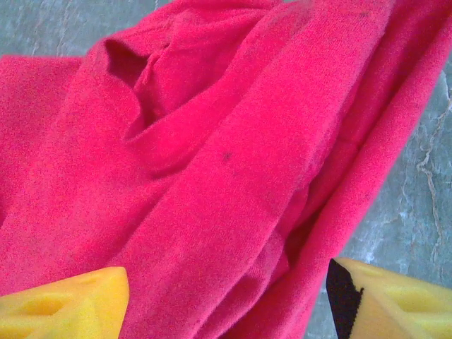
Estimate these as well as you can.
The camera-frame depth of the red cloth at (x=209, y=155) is 4 inches.
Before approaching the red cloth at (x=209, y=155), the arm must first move 0 inches to the left and 1 inch up.
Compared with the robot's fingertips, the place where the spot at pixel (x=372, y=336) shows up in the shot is lower.
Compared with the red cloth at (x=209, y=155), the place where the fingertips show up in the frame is lower.
